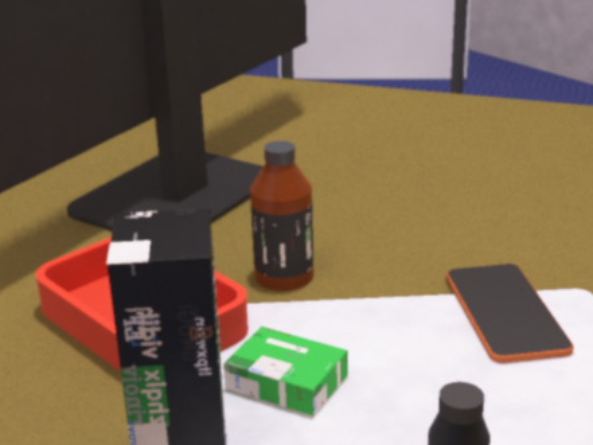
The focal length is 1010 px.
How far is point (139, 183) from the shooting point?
1223mm

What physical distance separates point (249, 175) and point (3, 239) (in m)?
0.30

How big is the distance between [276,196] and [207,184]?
264 mm

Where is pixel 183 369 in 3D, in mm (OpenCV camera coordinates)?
(-78, 102, 697)

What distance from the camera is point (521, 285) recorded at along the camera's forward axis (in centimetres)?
98.6

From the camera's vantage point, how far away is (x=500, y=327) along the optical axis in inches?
36.26

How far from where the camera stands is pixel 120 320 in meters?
0.68

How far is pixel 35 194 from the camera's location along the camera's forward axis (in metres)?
1.23

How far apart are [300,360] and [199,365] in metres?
0.17

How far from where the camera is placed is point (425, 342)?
36.11 inches

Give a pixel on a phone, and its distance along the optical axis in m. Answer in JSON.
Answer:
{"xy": [508, 313], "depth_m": 0.941}

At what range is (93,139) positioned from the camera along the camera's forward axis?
106.4cm

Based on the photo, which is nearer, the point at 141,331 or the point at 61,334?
the point at 141,331

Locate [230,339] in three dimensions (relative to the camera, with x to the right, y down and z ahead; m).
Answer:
(-0.060, 0.106, 0.914)

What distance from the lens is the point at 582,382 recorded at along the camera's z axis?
0.86m

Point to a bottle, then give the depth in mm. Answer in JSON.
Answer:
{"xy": [281, 221], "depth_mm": 972}

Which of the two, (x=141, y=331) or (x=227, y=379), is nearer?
(x=141, y=331)

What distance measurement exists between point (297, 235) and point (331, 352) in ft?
0.53
